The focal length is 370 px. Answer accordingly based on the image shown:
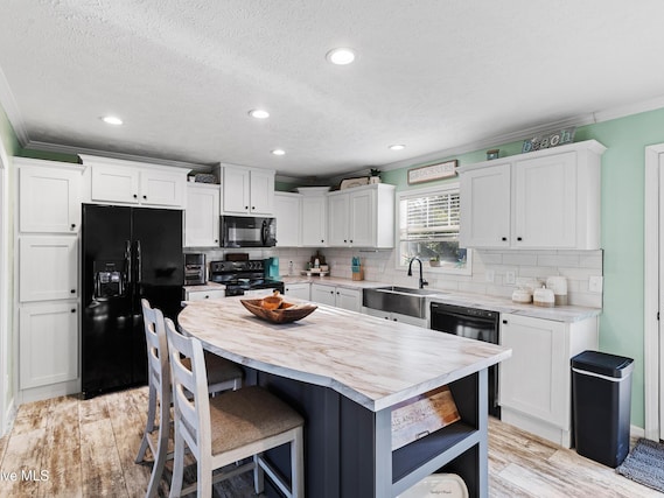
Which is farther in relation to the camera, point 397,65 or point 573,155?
point 573,155

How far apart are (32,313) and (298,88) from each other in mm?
2982

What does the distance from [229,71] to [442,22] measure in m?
1.21

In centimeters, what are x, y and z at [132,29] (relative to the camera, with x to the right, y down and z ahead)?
(-97, -106, 176)

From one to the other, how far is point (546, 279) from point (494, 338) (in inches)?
29.3

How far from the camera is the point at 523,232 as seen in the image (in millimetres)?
3119

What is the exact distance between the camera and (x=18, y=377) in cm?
308

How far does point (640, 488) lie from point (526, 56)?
2537 mm

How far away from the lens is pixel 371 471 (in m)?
1.24

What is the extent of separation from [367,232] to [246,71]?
2.74 metres

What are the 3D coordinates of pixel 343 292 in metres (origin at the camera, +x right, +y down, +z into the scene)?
(0.13, 0.51, 4.44)

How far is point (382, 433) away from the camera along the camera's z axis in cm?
124

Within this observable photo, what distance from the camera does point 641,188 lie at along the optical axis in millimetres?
2772

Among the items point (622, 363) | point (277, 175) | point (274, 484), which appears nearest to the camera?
point (274, 484)

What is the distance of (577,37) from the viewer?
1883mm

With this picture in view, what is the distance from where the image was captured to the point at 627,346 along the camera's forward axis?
9.33 feet

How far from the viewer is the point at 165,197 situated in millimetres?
3863

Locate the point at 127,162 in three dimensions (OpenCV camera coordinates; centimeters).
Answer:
(-204, -86, 361)

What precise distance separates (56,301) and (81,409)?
0.98 metres

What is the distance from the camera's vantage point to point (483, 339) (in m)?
3.07

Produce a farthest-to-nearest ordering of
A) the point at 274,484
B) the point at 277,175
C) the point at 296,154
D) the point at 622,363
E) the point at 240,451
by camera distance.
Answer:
the point at 277,175, the point at 296,154, the point at 622,363, the point at 274,484, the point at 240,451

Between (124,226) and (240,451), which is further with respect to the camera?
(124,226)
